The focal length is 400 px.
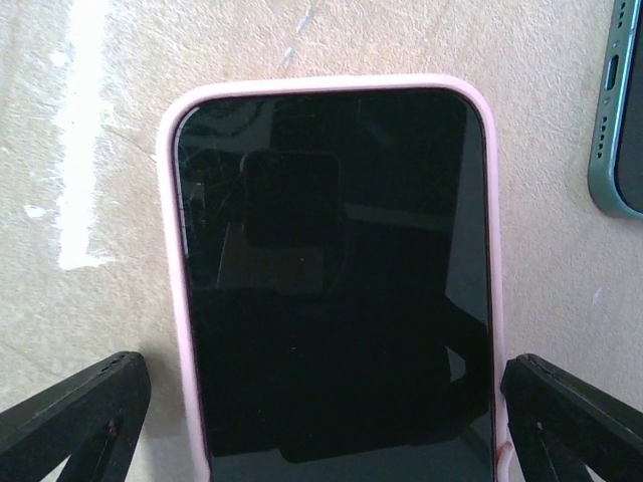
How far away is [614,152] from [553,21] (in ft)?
0.117

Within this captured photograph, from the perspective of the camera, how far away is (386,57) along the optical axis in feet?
0.309

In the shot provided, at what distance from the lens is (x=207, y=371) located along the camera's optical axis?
0.094m

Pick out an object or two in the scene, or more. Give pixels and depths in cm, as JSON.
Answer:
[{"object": "black-screened phone", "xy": [332, 301], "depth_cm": 9.5}]

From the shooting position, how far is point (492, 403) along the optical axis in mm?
102

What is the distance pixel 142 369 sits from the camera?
95 mm

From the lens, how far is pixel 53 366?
95mm

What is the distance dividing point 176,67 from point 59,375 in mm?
79

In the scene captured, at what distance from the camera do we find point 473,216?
0.096 metres

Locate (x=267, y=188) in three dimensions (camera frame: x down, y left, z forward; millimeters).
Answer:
(-12, 12, 91)

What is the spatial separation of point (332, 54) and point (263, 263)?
5.2 cm

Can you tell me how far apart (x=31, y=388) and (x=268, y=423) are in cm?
5.9

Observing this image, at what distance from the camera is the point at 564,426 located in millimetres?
72

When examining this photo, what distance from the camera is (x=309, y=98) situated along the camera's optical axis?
90mm

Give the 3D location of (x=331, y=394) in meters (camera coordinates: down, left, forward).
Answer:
(0.038, -0.002, 0.097)
